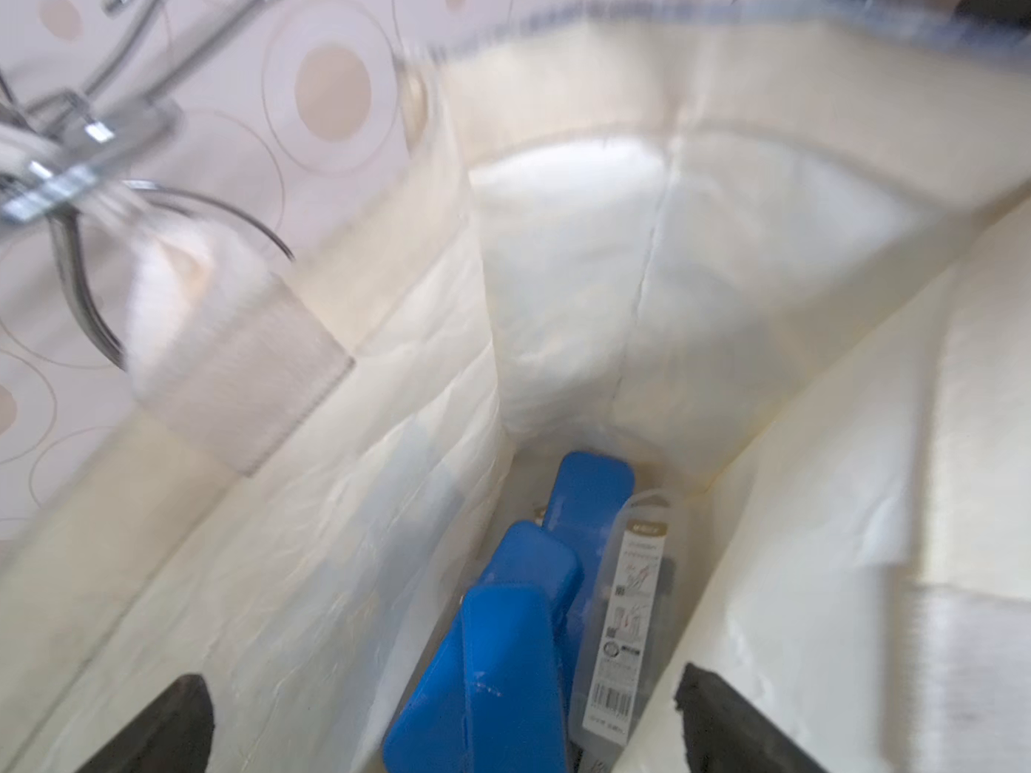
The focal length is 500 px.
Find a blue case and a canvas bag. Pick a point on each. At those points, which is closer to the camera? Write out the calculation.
Blue case: at (517, 748), depth ≈ 25.2 cm
Canvas bag: at (768, 248), depth ≈ 14.3 cm
Comparison: 14.3 < 25.2
Closer to the camera: canvas bag
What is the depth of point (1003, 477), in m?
0.089
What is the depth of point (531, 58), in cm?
11.7
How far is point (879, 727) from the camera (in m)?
0.098
